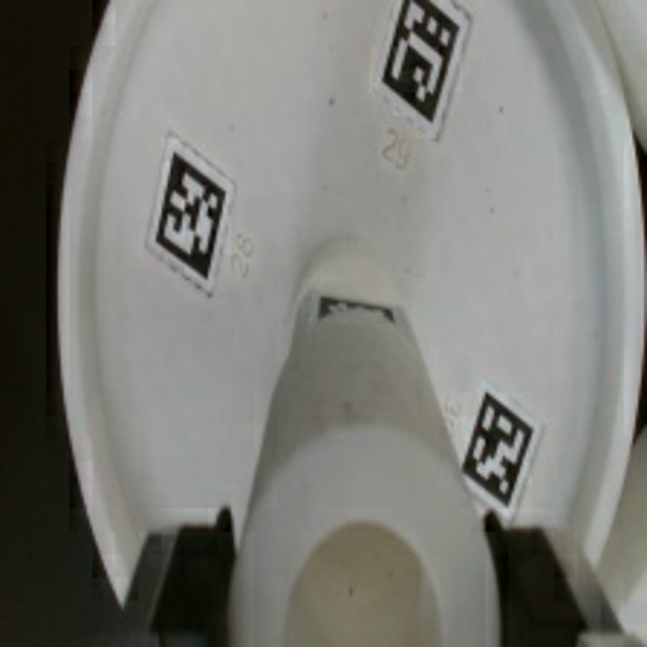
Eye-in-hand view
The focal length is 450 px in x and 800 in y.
Prompt: Guess how far the spot at pixel x=125, y=368 is from the lens.
Response: 17.2 centimetres

Prompt: Estimate the camera's range to the spot at pixel x=518, y=440.
Response: 17.2 centimetres

Prompt: Out of the spot at pixel x=596, y=151 and the spot at pixel x=174, y=469, which is closer in?
Response: The spot at pixel x=596, y=151

Prompt: So how far away from us is the spot at pixel x=116, y=142 in this picture?
Response: 16.2 centimetres

Prompt: Give an estimate of the distance between the spot at pixel x=301, y=157 and the spot at pixel x=197, y=506.
Response: 8.6 centimetres

Prompt: Please report the distance between the lens and the spot at pixel x=301, y=157.
Response: 16.2 centimetres

Prompt: Please determine how far apart the spot at pixel x=596, y=151 and the spot at pixel x=116, y=142 are.
Response: 16.4 centimetres

